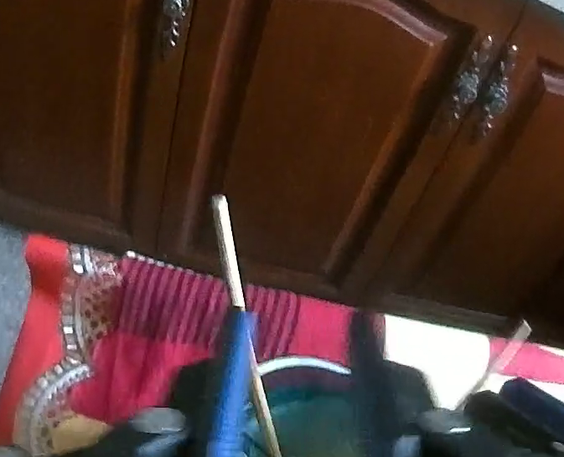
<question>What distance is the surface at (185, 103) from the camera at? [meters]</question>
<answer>0.723 m.</answer>
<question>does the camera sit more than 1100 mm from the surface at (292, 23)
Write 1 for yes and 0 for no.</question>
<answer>0</answer>
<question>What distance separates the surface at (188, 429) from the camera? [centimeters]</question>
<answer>About 8.5 cm.</answer>
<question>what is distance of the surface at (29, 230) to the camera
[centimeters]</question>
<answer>The depth is 96.7 cm.</answer>
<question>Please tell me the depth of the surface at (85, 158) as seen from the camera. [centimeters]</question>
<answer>I'd estimate 81.8 cm.</answer>
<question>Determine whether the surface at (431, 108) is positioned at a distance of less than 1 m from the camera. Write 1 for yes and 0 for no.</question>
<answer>1</answer>
